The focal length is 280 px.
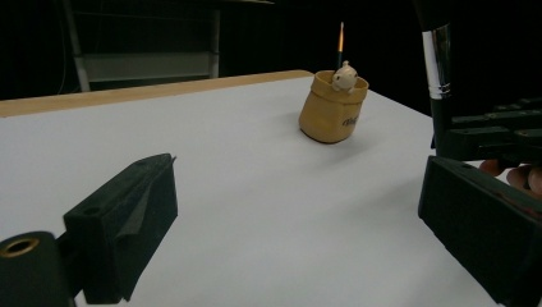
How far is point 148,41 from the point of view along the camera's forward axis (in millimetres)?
1611

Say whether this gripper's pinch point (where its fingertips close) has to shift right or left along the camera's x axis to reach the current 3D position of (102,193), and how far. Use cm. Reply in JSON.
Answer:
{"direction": "left", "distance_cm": 4.9}

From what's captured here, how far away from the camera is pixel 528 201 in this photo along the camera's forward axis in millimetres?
64

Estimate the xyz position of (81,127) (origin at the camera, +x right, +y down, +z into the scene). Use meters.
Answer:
(-0.224, -0.031, 0.324)

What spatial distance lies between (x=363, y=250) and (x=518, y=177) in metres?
0.13

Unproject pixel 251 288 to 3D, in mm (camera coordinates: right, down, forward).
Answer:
(-14, 94, 193)

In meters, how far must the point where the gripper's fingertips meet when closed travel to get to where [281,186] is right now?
0.18

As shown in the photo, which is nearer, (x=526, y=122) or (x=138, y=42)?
(x=526, y=122)

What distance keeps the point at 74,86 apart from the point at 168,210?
181.1 cm

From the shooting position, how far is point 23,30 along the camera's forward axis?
1283mm

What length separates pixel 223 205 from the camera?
0.837ft

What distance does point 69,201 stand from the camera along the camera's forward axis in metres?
0.23

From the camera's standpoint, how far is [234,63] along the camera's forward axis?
6.667ft

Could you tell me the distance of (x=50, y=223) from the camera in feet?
0.69

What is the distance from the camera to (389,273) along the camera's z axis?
22.0cm

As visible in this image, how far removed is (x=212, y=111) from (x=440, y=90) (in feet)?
1.00

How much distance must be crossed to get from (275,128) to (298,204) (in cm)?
15.3

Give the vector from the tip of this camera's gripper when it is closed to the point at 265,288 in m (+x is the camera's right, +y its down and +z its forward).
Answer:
(-0.014, 0.087, 0.081)

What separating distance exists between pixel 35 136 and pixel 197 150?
17.2cm

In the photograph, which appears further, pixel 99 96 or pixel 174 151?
pixel 99 96

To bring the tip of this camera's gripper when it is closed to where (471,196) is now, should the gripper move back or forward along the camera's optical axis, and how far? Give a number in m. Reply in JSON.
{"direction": "back", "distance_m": 0.042}

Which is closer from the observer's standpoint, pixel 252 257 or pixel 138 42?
pixel 252 257

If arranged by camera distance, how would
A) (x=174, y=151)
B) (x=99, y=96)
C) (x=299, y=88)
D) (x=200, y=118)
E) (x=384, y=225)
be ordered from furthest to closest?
(x=299, y=88) → (x=99, y=96) → (x=200, y=118) → (x=174, y=151) → (x=384, y=225)

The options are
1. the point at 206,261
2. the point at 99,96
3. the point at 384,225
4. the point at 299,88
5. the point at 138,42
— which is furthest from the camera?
the point at 138,42

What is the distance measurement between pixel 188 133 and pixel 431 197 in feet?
1.01

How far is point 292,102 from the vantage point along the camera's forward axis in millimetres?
484

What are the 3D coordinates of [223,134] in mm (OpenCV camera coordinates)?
(-63, -25, 359)
